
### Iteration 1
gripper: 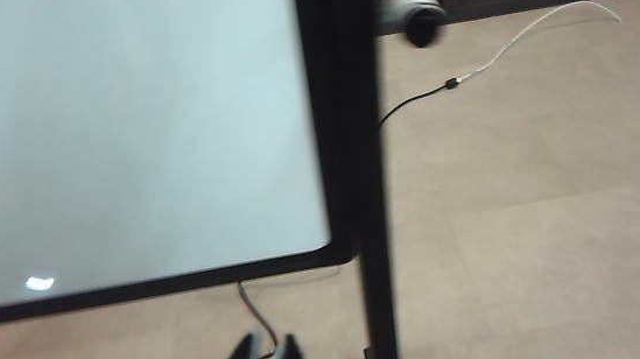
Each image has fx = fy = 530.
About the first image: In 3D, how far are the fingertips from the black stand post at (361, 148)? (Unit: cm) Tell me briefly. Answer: 18.9 cm away.

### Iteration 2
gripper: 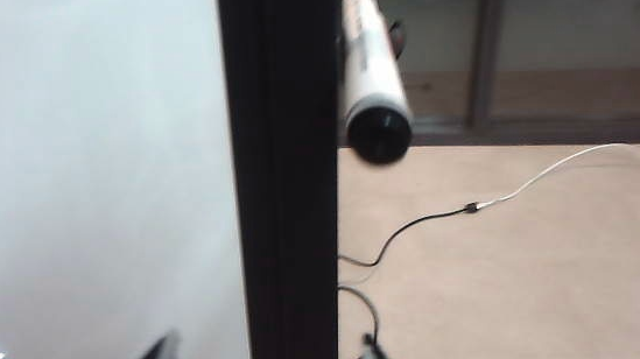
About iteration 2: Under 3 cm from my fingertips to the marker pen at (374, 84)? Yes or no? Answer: No
